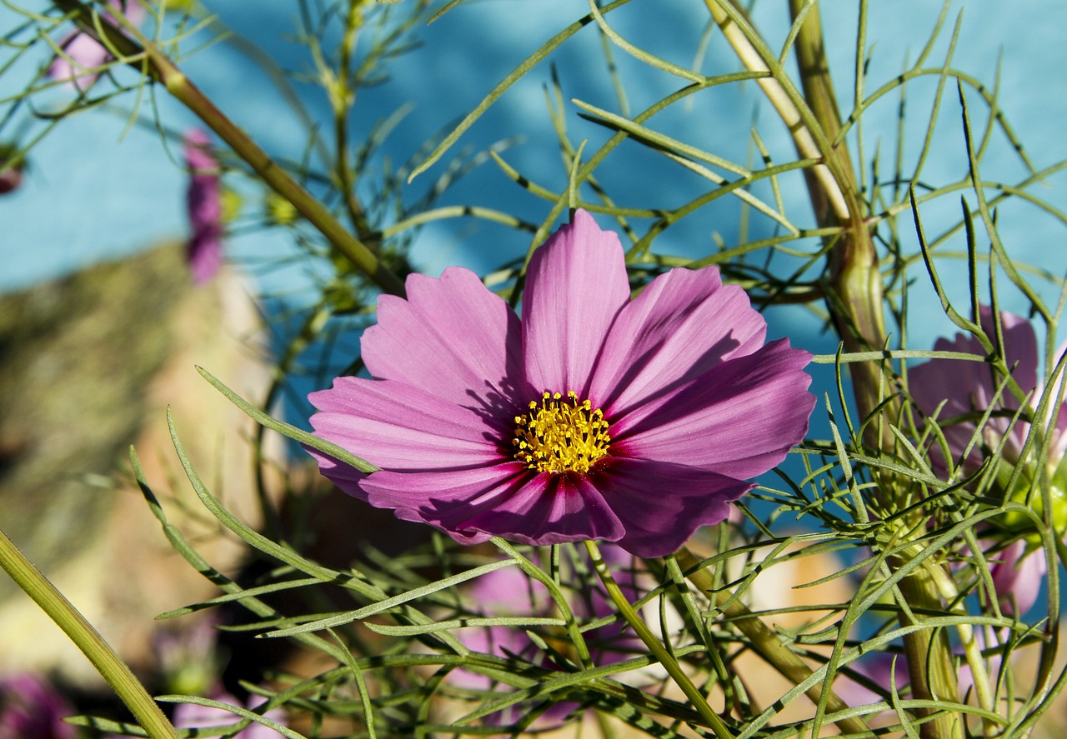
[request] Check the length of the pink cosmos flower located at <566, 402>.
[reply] The true length of the pink cosmos flower located at <566, 402>, not its pixel size, is 72mm.
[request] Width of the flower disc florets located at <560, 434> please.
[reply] The flower disc florets located at <560, 434> has a width of 14mm.
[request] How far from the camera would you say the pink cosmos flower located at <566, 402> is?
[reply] The camera is separated from the pink cosmos flower located at <566, 402> by 240mm.
